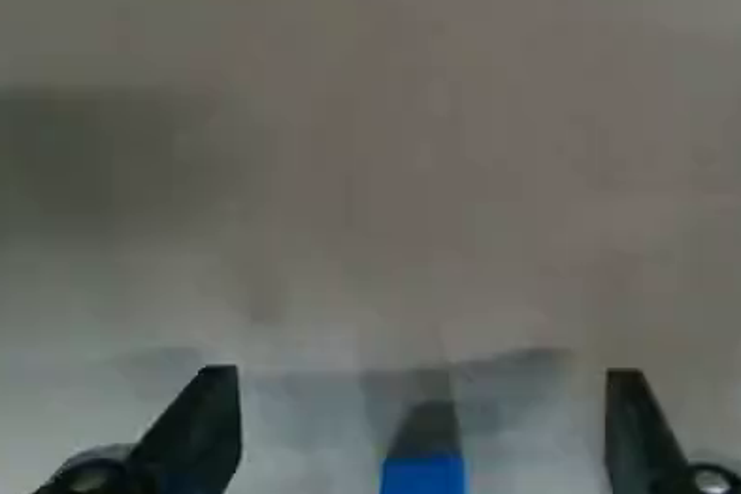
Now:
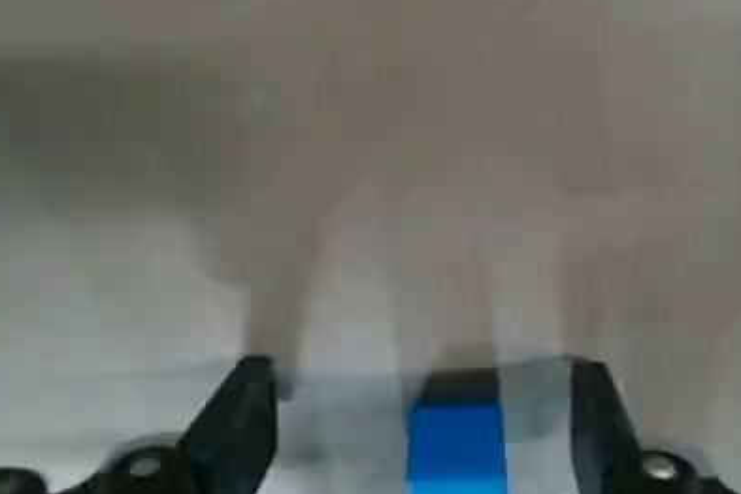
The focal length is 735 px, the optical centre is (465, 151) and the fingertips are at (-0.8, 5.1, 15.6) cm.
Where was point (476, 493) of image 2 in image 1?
out of view
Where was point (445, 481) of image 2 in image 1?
out of view
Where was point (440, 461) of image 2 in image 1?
out of view
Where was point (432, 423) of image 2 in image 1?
[400, 474]
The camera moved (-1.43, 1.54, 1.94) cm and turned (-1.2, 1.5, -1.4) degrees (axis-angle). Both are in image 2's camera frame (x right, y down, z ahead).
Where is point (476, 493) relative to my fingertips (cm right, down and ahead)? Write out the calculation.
Match in image 1: out of view, so can't triangulate
Depth ≈ 13.7 cm
Right of the camera = (x - centre x) · depth / focal length = (476 - 465) · 13.7 / 735 = 0.2 cm
Down from the camera = (y - centre y) · depth / focal length = (493 - 151) · 13.7 / 735 = 6.4 cm
Offset = (right, down, depth) - fingertips = (0.2, 6.4, 13.7) - (-0.8, 5.1, 15.6) = (1.0, 1.3, -1.9) cm
If I closed now, would that point be between the fingertips? maybe
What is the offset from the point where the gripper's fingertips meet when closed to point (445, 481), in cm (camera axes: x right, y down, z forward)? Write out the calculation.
Match in image 1: out of view, so can't triangulate
Depth ≈ 13.6 cm
Right of the camera = (x - centre x) · depth / focal length = (445 - 465) · 13.6 / 735 = -0.4 cm
Down from the camera = (y - centre y) · depth / focal length = (481 - 151) · 13.6 / 735 = 6.1 cm
Offset = (right, down, depth) - fingertips = (-0.4, 6.1, 13.6) - (-0.8, 5.1, 15.6) = (0.4, 1.0, -2.0) cm
If I closed now, would that point be between the fingertips? yes
